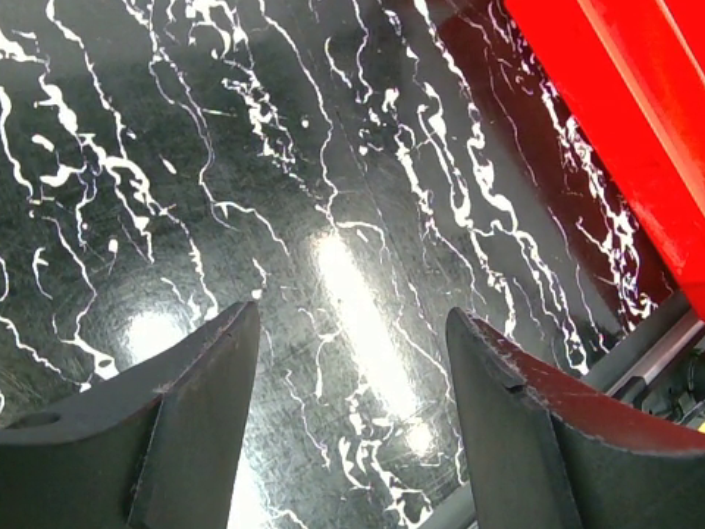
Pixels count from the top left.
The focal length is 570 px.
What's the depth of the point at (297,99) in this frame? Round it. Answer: 0.40 m
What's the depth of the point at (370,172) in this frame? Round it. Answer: 0.42 m
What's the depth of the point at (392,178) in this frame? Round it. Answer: 0.43 m
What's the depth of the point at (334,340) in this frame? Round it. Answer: 0.39 m
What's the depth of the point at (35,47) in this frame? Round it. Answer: 0.32 m
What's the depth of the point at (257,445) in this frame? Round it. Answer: 0.35 m
